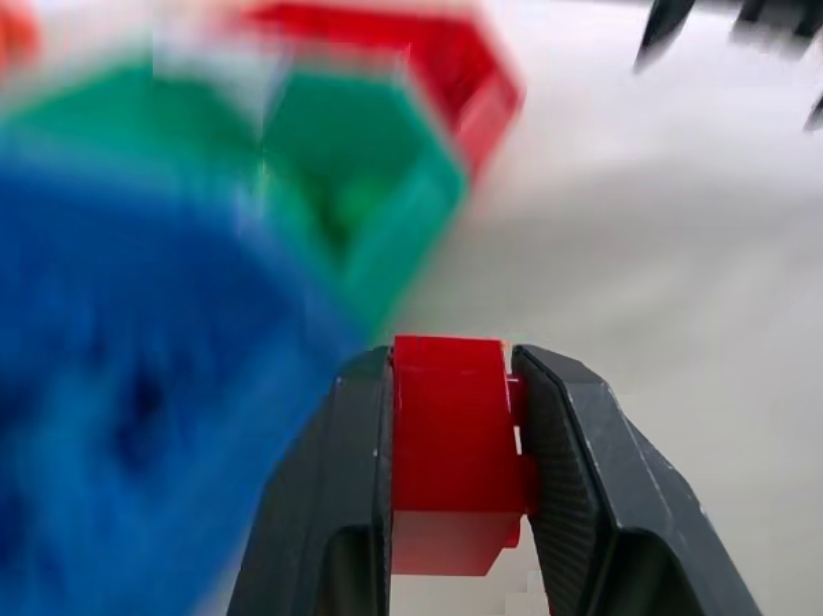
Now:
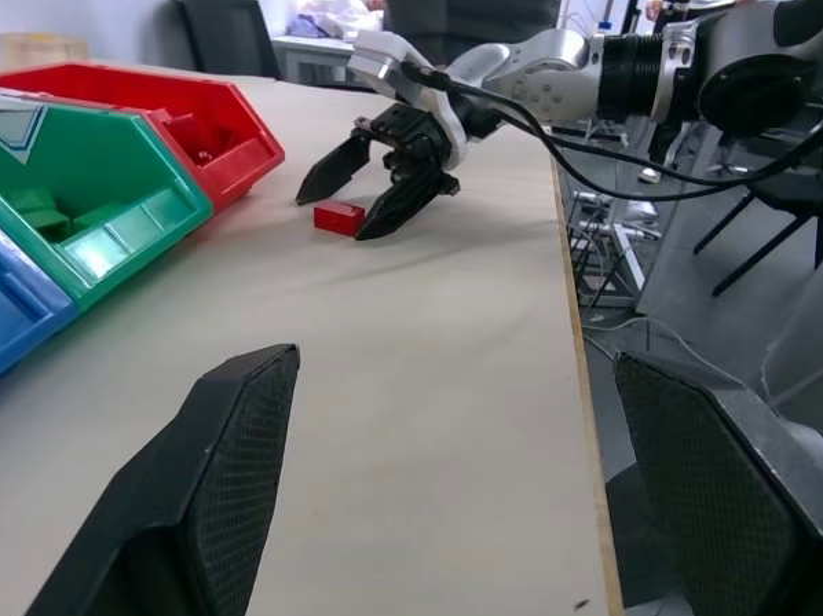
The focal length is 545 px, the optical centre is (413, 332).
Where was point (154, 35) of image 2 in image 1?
out of view
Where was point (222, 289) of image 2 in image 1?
[491, 301]
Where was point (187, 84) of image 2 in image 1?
[416, 15]
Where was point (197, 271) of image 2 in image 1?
[454, 273]
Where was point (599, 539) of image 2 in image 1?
out of view
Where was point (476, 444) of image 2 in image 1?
out of view
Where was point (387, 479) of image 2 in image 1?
out of view
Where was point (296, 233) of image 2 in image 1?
[558, 210]
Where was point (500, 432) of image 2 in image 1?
out of view
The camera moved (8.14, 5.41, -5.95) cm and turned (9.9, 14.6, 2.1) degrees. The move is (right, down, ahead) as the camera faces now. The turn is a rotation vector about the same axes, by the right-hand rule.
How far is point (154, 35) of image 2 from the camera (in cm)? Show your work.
Match in image 1: out of view, so can't triangulate
Estimated depth ≈ 98.6 cm
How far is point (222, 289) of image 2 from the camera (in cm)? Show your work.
Match in image 1: (491, 301)
Lens distortion: small
Corrected for the turn = (491, 301) rotated by (-9.9, -14.6, -2.1) degrees = (352, 396)
Parallax in x = 352 − 222 = 130 px
Pixels from centre = 352 − 413 = -61 px
Depth = (focal length × move right − pixels from centre × move ahead) / parallax = (545 × 8.14 − (-61) × (-5.95)) / 130 = (4436.3 − 362.95) / 130 = 4073.35 / 130 = 31.3 cm
